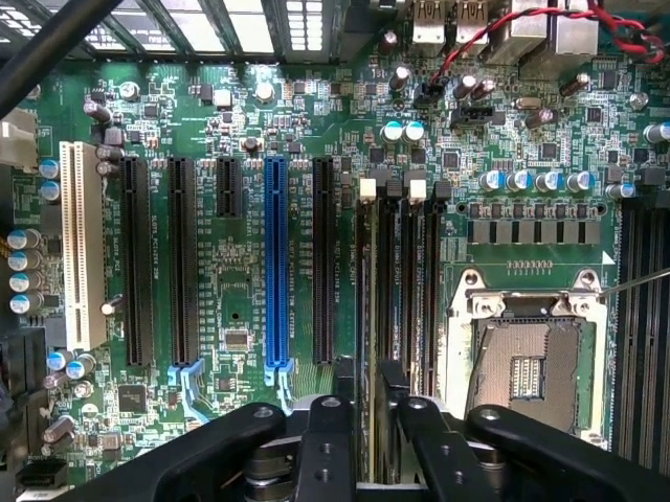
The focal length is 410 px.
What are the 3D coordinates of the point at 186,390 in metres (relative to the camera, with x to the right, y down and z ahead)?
(-0.063, 0.057, 0.174)

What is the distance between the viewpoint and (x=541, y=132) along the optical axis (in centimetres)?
18.8

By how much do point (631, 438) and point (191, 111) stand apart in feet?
0.846

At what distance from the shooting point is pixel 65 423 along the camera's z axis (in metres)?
0.183

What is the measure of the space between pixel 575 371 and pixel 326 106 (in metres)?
0.170

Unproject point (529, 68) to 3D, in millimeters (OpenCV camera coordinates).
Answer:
(85, -82, 179)

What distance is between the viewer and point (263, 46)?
0.168 m

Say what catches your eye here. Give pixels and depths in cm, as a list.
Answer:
- ram [369, 303]: 18.7 cm
- open processor socket [528, 362]: 19.2 cm
- motherboard [240, 124]: 18.2 cm

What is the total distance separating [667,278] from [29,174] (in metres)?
0.294

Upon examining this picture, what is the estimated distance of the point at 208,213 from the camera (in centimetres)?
18.4

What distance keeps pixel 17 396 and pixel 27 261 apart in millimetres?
55

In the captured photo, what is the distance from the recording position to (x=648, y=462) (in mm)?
198

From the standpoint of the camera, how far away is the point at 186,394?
17.4cm

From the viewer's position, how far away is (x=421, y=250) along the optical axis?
18.6cm

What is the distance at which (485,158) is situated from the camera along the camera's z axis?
0.187 meters
